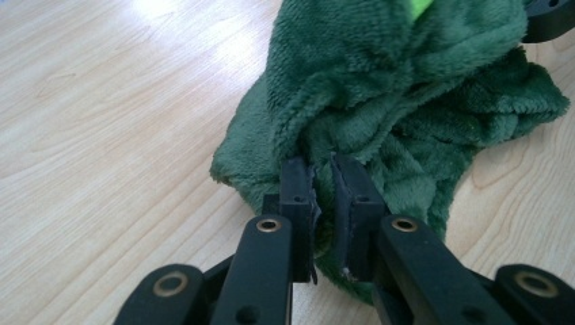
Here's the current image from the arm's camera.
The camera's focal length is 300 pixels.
Query: please estimate depth for the green cloth at pixel (393, 87)
In inches, please.
Result: Approx. 4.0 inches.
Query: Range to the surface at (543, 188) in inches?
Result: Approx. 5.7 inches.
Query: Can you tell me which is farther away, the surface at (553, 106) or the surface at (120, 241)?
Result: The surface at (120, 241).
Query: what depth is the surface at (240, 230) at
In inches, please.
Result: Approx. 5.9 inches.
Query: Find the depth of the surface at (90, 84). In inches, please.
Result: Approx. 8.9 inches.
